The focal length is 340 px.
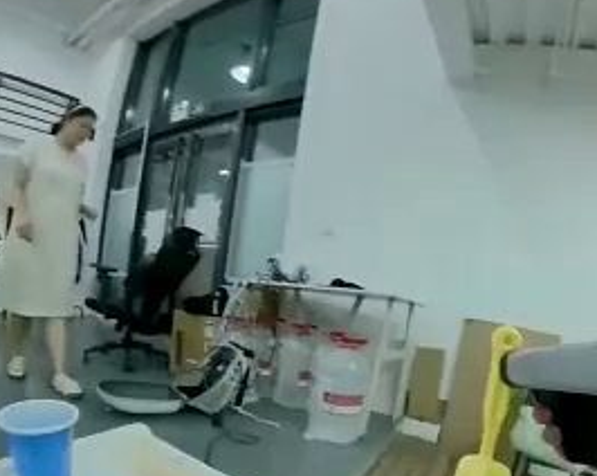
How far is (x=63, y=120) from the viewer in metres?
1.870

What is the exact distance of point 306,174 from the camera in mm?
2889

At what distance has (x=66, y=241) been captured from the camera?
1807 millimetres

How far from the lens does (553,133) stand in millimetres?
2047

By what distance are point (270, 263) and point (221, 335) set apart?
575 millimetres

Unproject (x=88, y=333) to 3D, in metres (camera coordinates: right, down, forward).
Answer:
(-2.355, 0.924, 3.357)

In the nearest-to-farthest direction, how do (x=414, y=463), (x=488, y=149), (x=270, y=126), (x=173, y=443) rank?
(x=173, y=443), (x=414, y=463), (x=488, y=149), (x=270, y=126)

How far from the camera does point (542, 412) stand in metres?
0.181

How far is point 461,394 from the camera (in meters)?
1.893

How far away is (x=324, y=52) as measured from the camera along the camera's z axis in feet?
10.103

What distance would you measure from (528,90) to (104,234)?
5386 millimetres

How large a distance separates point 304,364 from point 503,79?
7.948 ft

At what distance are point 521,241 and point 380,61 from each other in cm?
178.9

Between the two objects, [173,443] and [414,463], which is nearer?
[173,443]

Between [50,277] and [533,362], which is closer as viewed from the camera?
[533,362]

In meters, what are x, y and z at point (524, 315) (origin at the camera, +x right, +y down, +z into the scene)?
(1.435, 0.407, 1.889)

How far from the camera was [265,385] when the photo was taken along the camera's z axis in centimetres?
202.8

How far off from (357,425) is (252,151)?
308.1cm

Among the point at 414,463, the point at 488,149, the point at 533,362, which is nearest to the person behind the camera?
the point at 533,362

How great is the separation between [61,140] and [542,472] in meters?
3.596

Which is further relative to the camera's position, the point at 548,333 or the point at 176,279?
the point at 176,279

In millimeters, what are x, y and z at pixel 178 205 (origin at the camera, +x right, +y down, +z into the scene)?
(-1413, -428, 4079)

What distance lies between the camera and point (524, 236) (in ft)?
6.579
